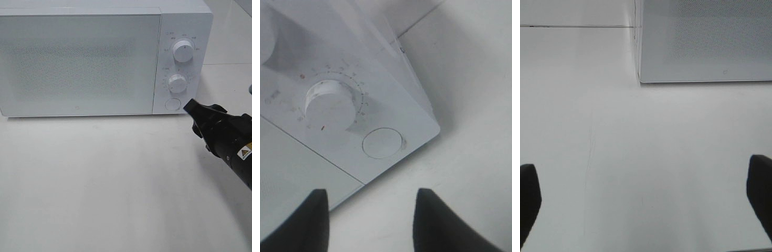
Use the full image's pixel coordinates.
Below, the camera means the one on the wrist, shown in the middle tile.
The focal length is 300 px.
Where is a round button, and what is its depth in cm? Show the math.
Position in the image: (382, 142)
Edge pixels: (364, 151), (400, 134)
Span in the image = sqrt((400 - 364)**2 + (151 - 134)**2) = 40 px
Actual span ~ 3.5 cm
Distance = focal length * actual span / span in the image = 300 * 3.5 / 40 = 26.2 cm
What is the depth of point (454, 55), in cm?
34.5
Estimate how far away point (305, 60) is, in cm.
20.6
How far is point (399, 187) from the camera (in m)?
0.284
